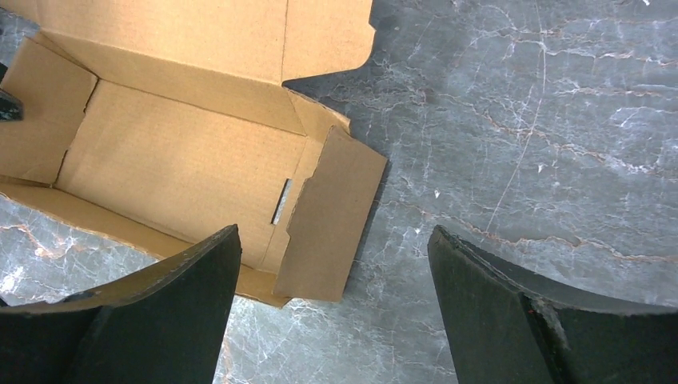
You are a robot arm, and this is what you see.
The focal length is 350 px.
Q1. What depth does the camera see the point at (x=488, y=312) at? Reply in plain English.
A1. The distance from the camera to the point at (x=488, y=312) is 0.090m.

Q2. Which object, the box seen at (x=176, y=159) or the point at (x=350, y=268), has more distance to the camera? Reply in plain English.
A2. Between the box seen at (x=176, y=159) and the point at (x=350, y=268), the object deeper in the scene is the box seen at (x=176, y=159).

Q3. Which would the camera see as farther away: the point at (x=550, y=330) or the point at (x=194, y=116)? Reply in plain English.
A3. Between the point at (x=550, y=330) and the point at (x=194, y=116), the greater distance from the camera belongs to the point at (x=194, y=116).

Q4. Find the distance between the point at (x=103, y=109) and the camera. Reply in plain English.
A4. The z-distance from the camera to the point at (x=103, y=109) is 0.256m.

